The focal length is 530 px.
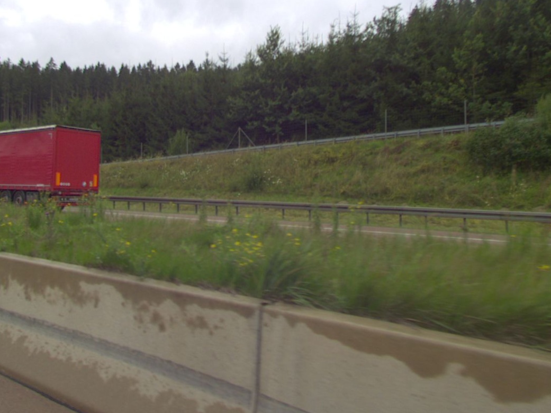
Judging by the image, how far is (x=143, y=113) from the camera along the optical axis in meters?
52.3

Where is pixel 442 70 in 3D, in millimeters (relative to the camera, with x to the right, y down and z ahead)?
(11046, -8920, 36617)

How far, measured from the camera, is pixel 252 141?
4446 centimetres

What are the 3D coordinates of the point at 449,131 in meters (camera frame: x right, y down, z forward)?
(9.84, -4.23, 31.76)

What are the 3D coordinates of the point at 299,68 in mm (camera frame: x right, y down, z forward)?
(1894, -11027, 43266)

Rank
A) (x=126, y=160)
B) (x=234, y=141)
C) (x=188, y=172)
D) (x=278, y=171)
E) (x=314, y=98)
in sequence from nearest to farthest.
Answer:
1. (x=126, y=160)
2. (x=278, y=171)
3. (x=188, y=172)
4. (x=314, y=98)
5. (x=234, y=141)

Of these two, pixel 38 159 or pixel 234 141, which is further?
pixel 234 141

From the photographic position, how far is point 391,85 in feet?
128

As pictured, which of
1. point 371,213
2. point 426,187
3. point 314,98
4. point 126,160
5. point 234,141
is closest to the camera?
point 371,213

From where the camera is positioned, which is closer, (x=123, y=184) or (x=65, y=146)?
(x=65, y=146)

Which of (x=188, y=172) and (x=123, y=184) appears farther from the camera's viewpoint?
(x=188, y=172)

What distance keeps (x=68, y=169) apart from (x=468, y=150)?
1935 cm

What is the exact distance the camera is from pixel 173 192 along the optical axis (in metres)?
34.6

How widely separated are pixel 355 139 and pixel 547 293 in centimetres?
3276

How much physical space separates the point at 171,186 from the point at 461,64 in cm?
2081

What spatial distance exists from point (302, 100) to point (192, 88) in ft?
62.7

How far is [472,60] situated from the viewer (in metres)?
37.0

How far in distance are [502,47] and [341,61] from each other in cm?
1091

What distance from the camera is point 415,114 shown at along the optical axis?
3924 cm

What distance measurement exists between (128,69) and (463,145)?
37.6 m

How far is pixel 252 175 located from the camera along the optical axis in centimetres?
3185

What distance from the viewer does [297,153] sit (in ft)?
112

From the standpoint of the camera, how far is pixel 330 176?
30.1 metres
